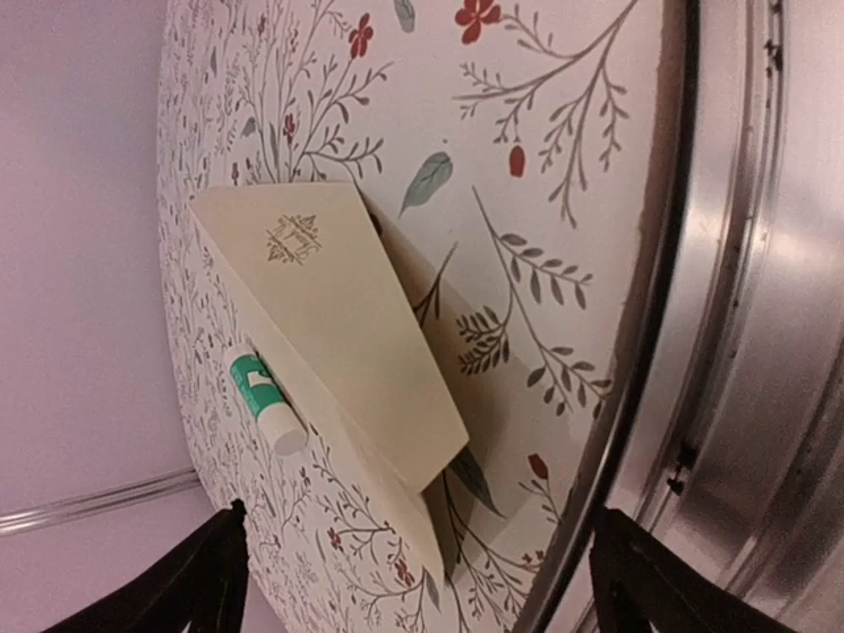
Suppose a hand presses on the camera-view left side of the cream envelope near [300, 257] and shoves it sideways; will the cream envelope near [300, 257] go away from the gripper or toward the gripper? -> Toward the gripper
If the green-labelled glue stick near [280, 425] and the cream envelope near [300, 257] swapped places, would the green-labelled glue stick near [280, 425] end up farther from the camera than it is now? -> No
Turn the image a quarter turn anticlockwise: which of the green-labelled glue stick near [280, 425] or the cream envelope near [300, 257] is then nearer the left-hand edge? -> The cream envelope
